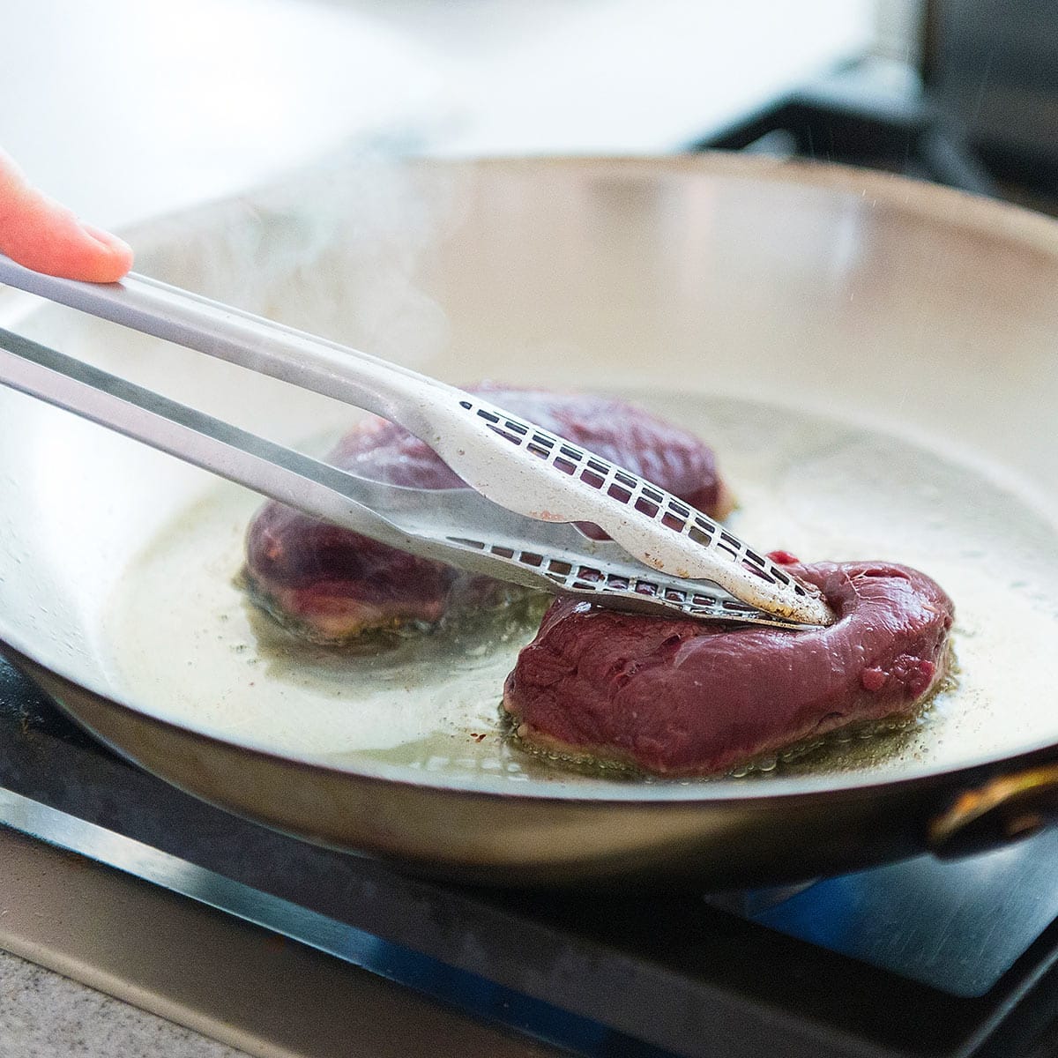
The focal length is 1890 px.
Comparing point (882, 786) and point (772, 495), the smaller distance from the camera belongs to point (882, 786).
Comparing the second piece of meat located at (413, 585) and point (360, 220), the smaller distance from the camera belongs to the second piece of meat located at (413, 585).
The Euclidean distance from point (360, 220) to the second piece of meat located at (413, 585) measures 156 mm.
Point (367, 689) sits 433 mm from the camera.
As the crow flies, point (882, 786) to point (772, 495) is 178 mm.
